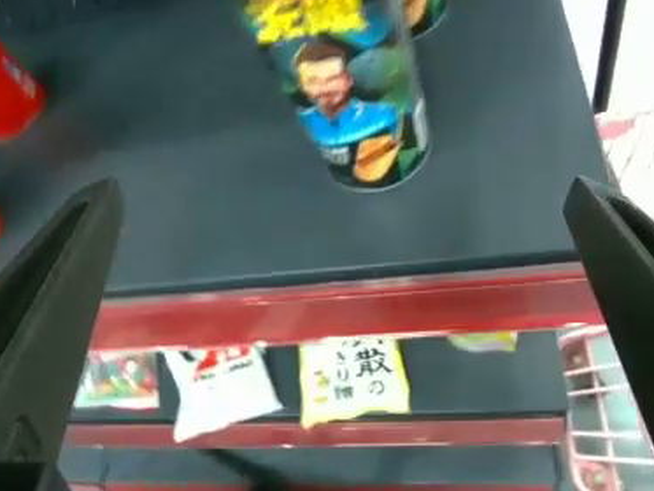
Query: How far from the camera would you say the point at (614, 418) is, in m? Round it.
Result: approximately 1.15 m
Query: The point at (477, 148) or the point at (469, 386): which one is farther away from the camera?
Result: the point at (469, 386)
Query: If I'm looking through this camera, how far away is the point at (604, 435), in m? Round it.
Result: approximately 1.13 m
